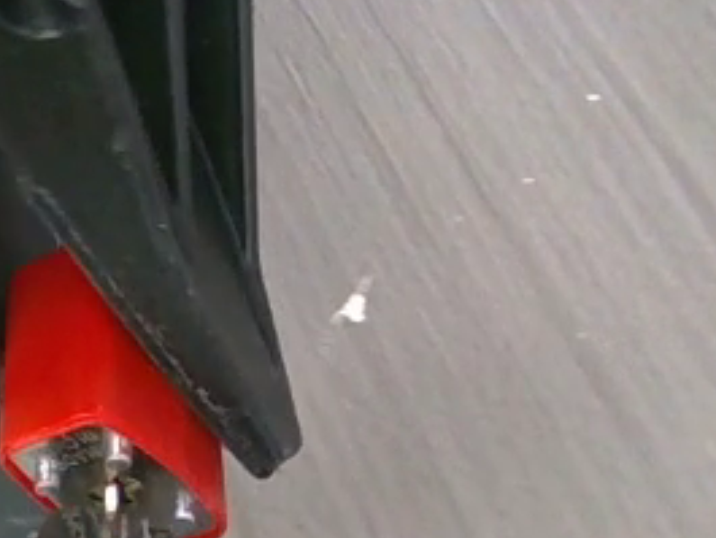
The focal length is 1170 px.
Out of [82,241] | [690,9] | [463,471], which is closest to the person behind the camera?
[82,241]

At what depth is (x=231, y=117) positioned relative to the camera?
0.174 meters

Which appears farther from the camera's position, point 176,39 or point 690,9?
point 690,9

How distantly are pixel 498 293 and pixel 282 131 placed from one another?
0.112 meters

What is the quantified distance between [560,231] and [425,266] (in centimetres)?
5.0

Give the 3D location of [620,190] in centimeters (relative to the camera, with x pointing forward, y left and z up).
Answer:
(45.6, -9.2, 2.7)

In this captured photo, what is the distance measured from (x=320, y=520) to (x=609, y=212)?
6.18 inches

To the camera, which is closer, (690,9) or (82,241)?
(82,241)

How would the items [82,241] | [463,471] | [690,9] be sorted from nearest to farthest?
1. [82,241]
2. [463,471]
3. [690,9]

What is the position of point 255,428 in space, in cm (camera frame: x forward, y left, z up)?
(16.0, 1.4, -2.2)

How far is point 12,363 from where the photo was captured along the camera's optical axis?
144 millimetres

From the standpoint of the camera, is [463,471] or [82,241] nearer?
[82,241]

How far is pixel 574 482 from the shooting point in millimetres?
393

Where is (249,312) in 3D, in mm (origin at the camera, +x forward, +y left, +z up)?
(165, 16, -6)

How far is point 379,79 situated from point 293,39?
4.3 centimetres

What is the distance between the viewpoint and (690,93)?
479 millimetres

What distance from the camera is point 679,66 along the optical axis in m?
0.486

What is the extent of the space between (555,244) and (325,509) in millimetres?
130

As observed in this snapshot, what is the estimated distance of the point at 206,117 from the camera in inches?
6.77

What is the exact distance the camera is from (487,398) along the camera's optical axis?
411 millimetres

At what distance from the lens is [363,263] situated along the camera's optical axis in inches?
17.43

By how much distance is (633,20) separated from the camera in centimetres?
50.0

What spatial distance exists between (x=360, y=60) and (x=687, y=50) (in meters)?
0.124
